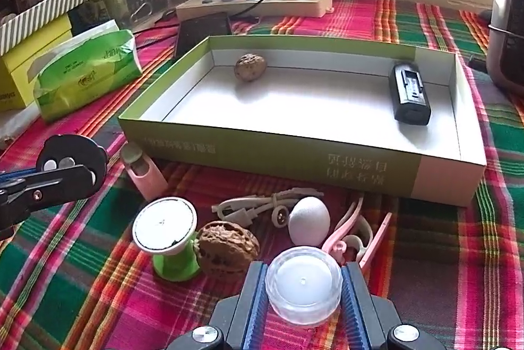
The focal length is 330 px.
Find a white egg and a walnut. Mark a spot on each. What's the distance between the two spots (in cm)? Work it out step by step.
White egg: at (310, 217), depth ≈ 15.7 cm
Walnut: at (224, 249), depth ≈ 14.4 cm
Gap in the image plane ≈ 4.1 cm
Depth gap = 15.7 - 14.4 = 1.3 cm
Total distance = √(gap in the image plane² + depth gap²) = √(4.1² + 1.3²) = 4.3 cm
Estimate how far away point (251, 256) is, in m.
0.150
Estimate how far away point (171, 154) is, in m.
0.214
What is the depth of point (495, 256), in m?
0.154
